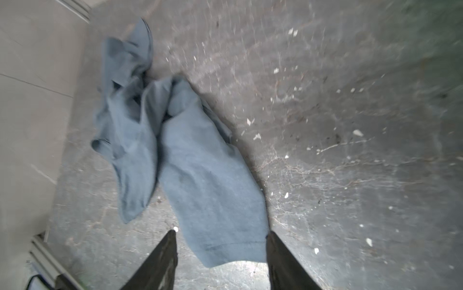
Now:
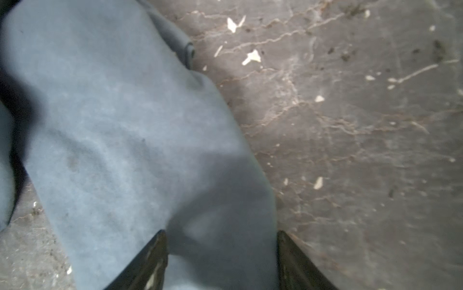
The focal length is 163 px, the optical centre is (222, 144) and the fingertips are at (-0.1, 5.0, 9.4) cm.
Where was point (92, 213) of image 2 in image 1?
[189, 201]
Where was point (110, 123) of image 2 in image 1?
[197, 164]
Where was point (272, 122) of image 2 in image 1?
[266, 166]
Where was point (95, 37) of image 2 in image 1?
[197, 132]
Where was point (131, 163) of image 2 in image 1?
[205, 181]
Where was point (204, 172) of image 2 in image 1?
[234, 187]
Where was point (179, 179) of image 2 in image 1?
[224, 189]
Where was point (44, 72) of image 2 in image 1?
[175, 143]
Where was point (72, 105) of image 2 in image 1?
[182, 155]
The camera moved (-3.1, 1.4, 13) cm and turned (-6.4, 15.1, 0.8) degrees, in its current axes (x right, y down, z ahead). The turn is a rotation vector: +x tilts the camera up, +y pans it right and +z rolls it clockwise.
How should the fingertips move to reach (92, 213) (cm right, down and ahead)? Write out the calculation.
In image 1: (189, 201)
Lens distortion: small
With the camera's turn undone = (189, 201) rotated by (6.4, -15.1, -0.8) degrees = (143, 186)
Disparity in x = 143 - 92 = 51 px
Pixels from centre = 143 - 222 = -79 px
Depth = (focal length * move right - pixels from centre * move ahead) / disparity = (163 * (-3.1) - (-79) * 13) / 51 = (-505.3 - (-1027)) / 51 = 521.7 / 51 = 10.2 cm
Right of the camera ≈ -8.1 cm
Down from the camera ≈ 4.0 cm
Offset = (right, down, depth) - fingertips = (-8.1, 4.0, 10.2) - (-0.1, 5.0, 9.4) = (-8.0, -1.0, 0.8) cm
Is that point where the fingertips would close? no
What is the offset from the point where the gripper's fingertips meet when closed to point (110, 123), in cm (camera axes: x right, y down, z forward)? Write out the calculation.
In image 1: (197, 164)
Lens distortion: small
With the camera's turn undone = (197, 164) rotated by (6.4, -15.1, -0.8) degrees = (151, 147)
Disparity in x = 151 - 110 = 41 px
Pixels from centre = 151 - 222 = -71 px
Depth = (focal length * move right - pixels from centre * move ahead) / disparity = (163 * (-3.1) - (-71) * 13) / 41 = (-505.3 - (-923)) / 41 = 417.7 / 41 = 10.2 cm
Right of the camera = (x - centre x) * depth / focal length = (110 - 222) * 10.2 / 163 = -7.0 cm
Down from the camera = (y - centre y) * depth / focal length = (123 - 144) * 10.2 / 163 = -1.3 cm
Offset = (right, down, depth) - fingertips = (-7.0, -1.3, 10.2) - (-0.1, 5.0, 9.4) = (-6.9, -6.3, 0.8) cm
Is that point where the fingertips would close? no
